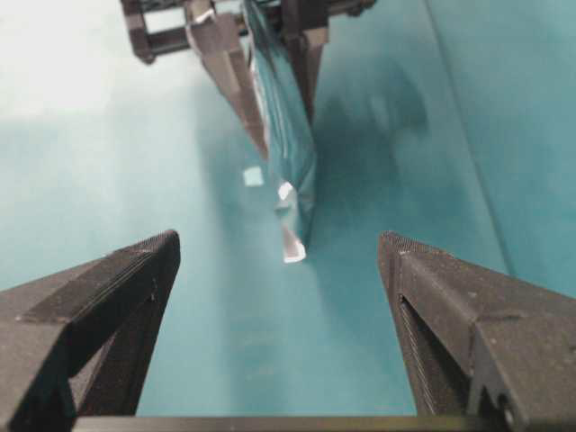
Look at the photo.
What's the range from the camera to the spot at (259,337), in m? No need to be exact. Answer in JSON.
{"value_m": 0.38}
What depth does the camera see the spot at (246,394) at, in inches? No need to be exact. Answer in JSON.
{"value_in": 14}
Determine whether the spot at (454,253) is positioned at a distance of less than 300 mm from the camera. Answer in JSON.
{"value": false}
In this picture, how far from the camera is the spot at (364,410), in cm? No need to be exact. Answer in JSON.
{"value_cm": 36}
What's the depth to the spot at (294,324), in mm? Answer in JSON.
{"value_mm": 377}
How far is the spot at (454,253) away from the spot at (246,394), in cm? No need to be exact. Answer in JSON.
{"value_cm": 16}
